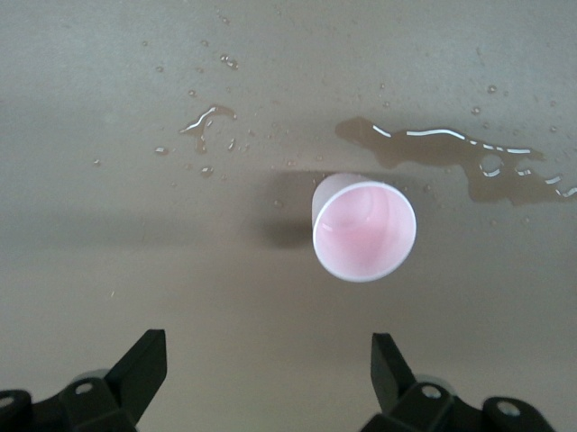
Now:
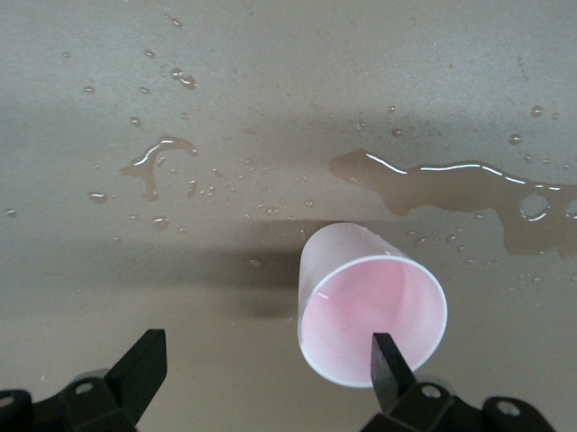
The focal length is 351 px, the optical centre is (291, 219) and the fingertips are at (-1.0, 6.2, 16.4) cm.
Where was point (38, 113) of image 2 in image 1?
[122, 87]
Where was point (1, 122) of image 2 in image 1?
[94, 93]
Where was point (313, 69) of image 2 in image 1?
[324, 56]
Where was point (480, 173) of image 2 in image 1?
[449, 137]
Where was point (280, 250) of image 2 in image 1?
[297, 194]
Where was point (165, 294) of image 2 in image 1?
[209, 228]
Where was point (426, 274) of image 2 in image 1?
[403, 200]
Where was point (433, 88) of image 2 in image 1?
[413, 71]
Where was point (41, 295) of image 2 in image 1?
[114, 228]
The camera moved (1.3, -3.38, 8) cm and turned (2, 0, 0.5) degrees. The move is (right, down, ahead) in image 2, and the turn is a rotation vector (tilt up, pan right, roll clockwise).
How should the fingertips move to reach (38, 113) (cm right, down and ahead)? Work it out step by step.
Same point in image 1: (122, 87)
Lens distortion: small
Without the rotation = (122, 87) rotated by (-2, 0, -0.5) degrees = (123, 102)
Parallax in x = 123 - 38 = 85 px
Pixels from centre = 123 - 291 = -168 px
Depth = (focal length · move right - pixels from centre · move ahead) / parallax = (351 · 1.3 - (-168) · 8) / 85 = (456.3 - (-1344)) / 85 = 1800.3 / 85 = 21.2 cm
Right of the camera ≈ -15.5 cm
Down from the camera ≈ -6.5 cm
Offset = (right, down, depth) - fingertips = (-15.5, -6.5, 21.2) - (-1.0, 6.2, 16.4) = (-14.5, -12.7, 4.8) cm
Between the fingers? no
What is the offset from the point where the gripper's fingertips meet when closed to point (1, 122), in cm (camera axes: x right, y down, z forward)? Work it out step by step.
Same point in image 1: (94, 93)
Lens distortion: small
Without the rotation = (94, 93) rotated by (-2, 0, -0.5) degrees = (95, 108)
Parallax in x = 95 - 1 = 94 px
Pixels from centre = 95 - 291 = -196 px
Depth = (focal length · move right - pixels from centre · move ahead) / parallax = (351 · 1.3 - (-196) · 8) / 94 = (456.3 - (-1568)) / 94 = 2024.3 / 94 = 21.5 cm
Right of the camera ≈ -18.0 cm
Down from the camera ≈ -6.1 cm
Offset = (right, down, depth) - fingertips = (-18.0, -6.1, 21.5) - (-1.0, 6.2, 16.4) = (-17.0, -12.3, 5.1) cm
Between the fingers? no
